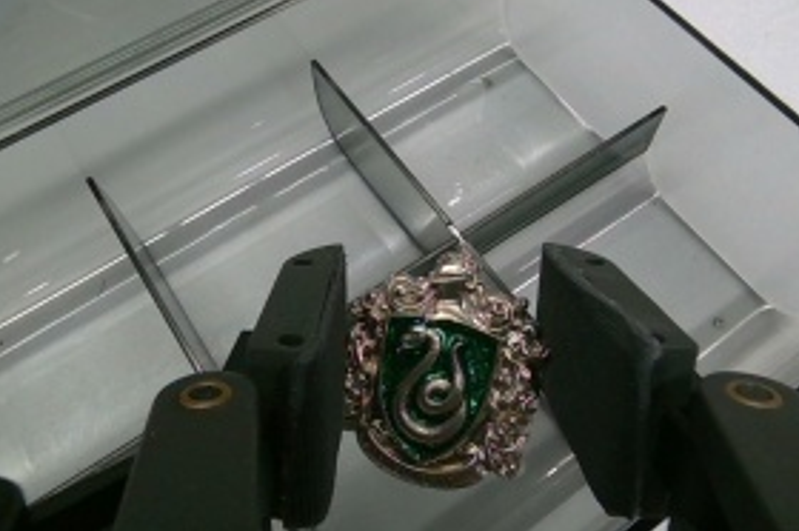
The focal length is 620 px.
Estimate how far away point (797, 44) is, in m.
0.186
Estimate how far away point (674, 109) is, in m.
0.144
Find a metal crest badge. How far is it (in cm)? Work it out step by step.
Pixel: (446, 352)
Edge pixels: (438, 486), (454, 253)
Apparent size = √((454 − 438)² + (486 − 253)²) = 234 px
Real size ≈ 3.7 cm
Depth = focal length × real size / apparent size = 620 × 3.7 / 234 = 9.8 cm
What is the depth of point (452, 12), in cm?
18.9
